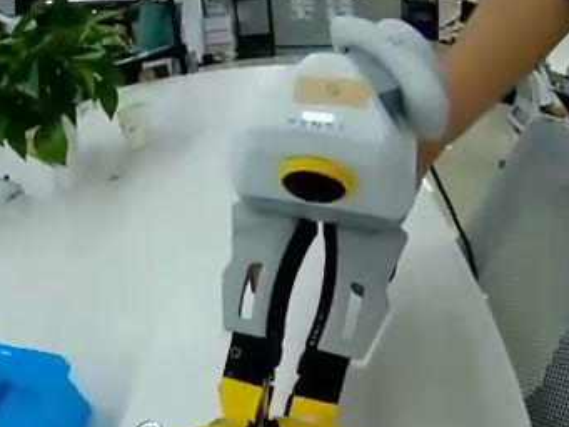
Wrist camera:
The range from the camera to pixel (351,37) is 12.4 centimetres.
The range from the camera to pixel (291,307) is 28.4 centimetres.
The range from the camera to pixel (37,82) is 35.3 centimetres.
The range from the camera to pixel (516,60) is 19.4 centimetres.
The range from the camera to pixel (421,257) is 33.3 centimetres.
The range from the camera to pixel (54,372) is 17.6 centimetres.
